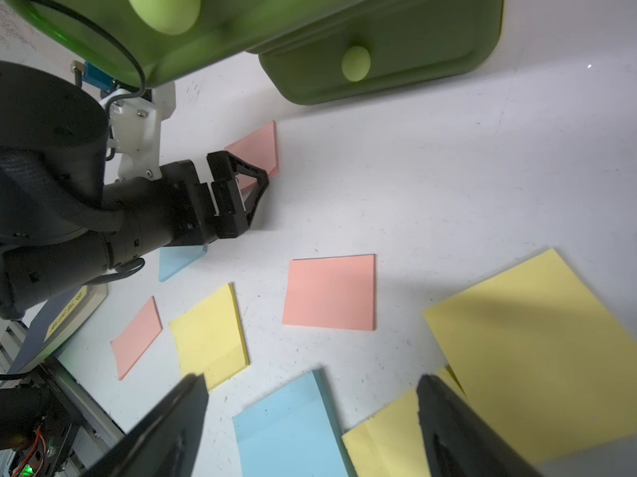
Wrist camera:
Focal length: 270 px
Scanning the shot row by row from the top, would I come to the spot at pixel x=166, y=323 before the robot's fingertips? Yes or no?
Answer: yes
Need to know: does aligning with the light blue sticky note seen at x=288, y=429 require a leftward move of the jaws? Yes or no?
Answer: yes
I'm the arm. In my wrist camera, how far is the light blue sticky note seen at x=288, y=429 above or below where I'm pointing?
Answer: down: 4.1 inches
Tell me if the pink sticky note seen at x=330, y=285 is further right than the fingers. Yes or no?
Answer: yes
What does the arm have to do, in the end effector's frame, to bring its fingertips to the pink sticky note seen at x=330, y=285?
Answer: right: 0.7 inches / down: 1.6 inches / forward: 4.4 inches
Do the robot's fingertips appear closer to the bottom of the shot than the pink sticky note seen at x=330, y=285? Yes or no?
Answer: yes
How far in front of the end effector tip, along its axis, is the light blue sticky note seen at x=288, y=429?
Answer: 1.8 inches
